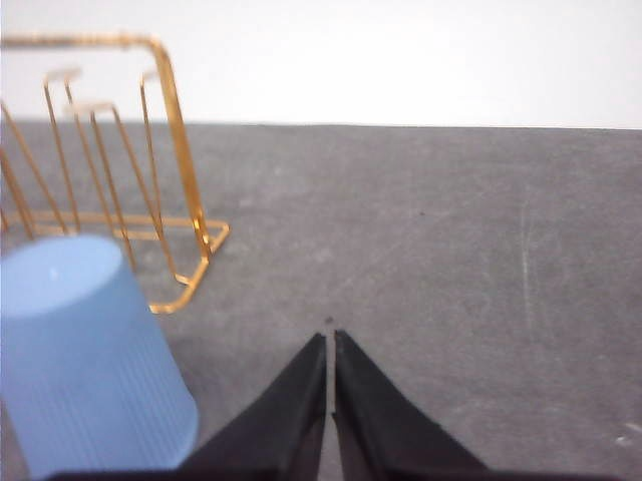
Tell me the distance between the camera and the rack at (121, 161).
601 mm
Does the camera see the surface at (560, 324) at a greater distance than the surface at (518, 116)? True or false?
False
Range to the surface at (518, 311)?
324 mm
From the camera's point of view, is the surface at (71, 424) or the surface at (482, 387) farther away?
The surface at (482, 387)
Checking: how far is the surface at (280, 138) from my camera right now?
664 mm
